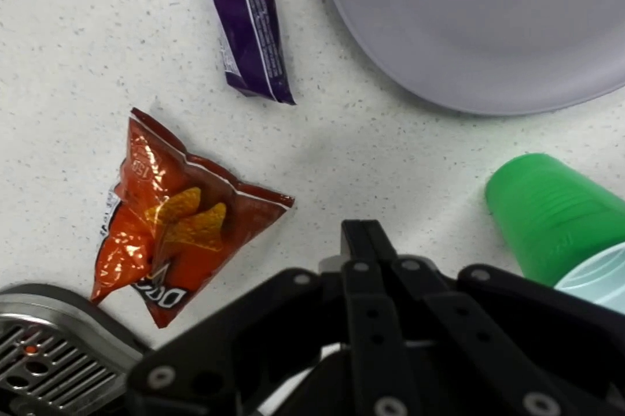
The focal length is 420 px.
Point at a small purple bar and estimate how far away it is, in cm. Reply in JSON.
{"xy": [249, 18], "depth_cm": 22.3}
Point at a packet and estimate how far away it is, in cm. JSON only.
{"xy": [184, 215], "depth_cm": 27.2}
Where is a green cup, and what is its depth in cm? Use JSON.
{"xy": [562, 218], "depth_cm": 24.5}
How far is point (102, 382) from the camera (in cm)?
38.5
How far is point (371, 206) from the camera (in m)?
0.334
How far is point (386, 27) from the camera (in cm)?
25.1
